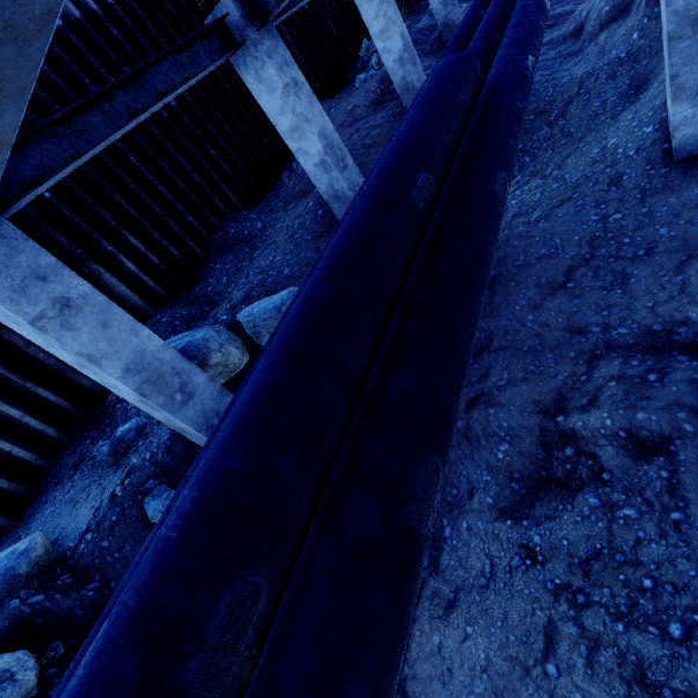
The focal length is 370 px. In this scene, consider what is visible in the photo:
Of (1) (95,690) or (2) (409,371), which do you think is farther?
(2) (409,371)

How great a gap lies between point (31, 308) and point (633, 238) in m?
6.48

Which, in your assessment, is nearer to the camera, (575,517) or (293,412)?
(293,412)

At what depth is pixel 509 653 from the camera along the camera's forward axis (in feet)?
9.27

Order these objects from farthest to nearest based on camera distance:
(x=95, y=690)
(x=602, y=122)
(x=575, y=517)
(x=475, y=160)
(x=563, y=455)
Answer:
(x=602, y=122) > (x=475, y=160) > (x=563, y=455) > (x=575, y=517) > (x=95, y=690)

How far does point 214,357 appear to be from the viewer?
16.8ft

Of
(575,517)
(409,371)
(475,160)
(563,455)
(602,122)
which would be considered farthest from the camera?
(602,122)

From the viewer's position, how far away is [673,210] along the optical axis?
4.53 metres

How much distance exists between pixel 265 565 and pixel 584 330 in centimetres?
408

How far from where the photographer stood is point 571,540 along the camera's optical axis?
9.91ft

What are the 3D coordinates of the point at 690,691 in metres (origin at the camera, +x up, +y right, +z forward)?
(-1.94, 1.93, 2.11)

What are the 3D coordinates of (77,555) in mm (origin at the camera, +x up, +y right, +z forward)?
(-2759, -3638, 4832)

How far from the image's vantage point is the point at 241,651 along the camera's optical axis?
152cm

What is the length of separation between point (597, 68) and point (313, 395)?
9.74m

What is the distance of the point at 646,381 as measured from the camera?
10.8 feet

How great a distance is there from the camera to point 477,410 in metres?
4.00

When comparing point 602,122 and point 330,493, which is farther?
point 602,122

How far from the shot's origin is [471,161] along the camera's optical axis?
13.0 feet

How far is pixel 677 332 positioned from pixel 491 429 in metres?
2.00

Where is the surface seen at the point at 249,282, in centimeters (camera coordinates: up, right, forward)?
(136, -206, 755)

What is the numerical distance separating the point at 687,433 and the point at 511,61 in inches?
214

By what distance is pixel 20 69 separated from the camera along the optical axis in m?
1.47

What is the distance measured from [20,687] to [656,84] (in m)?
11.4
